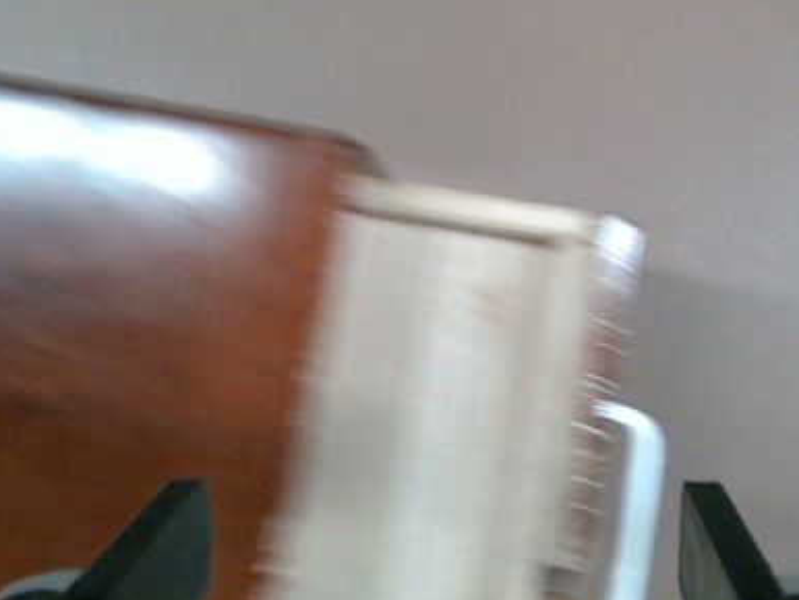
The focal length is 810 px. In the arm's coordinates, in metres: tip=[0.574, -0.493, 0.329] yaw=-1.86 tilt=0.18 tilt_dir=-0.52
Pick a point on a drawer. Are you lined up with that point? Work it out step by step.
Drawer: pixel (450, 421)
Where the gripper would land: (455, 394)
Offset right in the image ~ -0.003 m
Offset up in the image ~ -0.012 m
Image right, in the arm's axes = (cos(yaw), sin(yaw)) = (cos(-1.86), sin(-1.86)) = (-0.285, -0.958)
Image up, in the arm's axes = (-sin(yaw), cos(yaw)) = (0.958, -0.285)
Move = offset right * image right + offset up * image up = -0.003 * (-0.285, -0.958) + (-0.012) * (0.958, -0.285) = (-0.011, 0.006) m
New position = tip + move = (0.574, -0.493) + (-0.011, 0.006) = (0.563, -0.487) m
Length of the move = sqrt((-0.011)**2 + 0.006**2) = 0.013 m
Lined up (within 0.02 m)? 0.013 < 0.02, so yes
